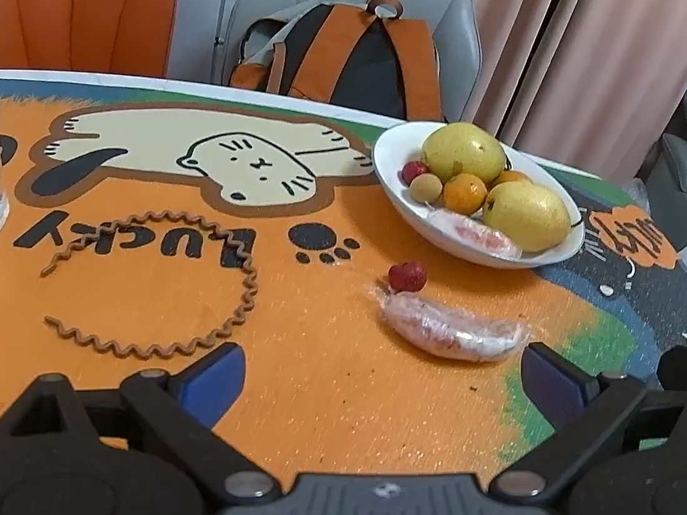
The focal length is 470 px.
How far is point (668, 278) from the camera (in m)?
0.468
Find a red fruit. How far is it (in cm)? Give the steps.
Position in the image: (408, 276)
Edge pixels: (388, 276), (426, 276)
Size in the image = 426 − 388 = 38 px
True size ≈ 2.7 cm
Distance from the camera = focal length × true size ÷ size in the image = 470 × 2.7 ÷ 38 = 33.4 cm
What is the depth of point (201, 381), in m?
0.107
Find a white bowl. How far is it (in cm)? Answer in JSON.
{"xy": [398, 143], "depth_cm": 43.5}
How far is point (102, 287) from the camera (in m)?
0.255
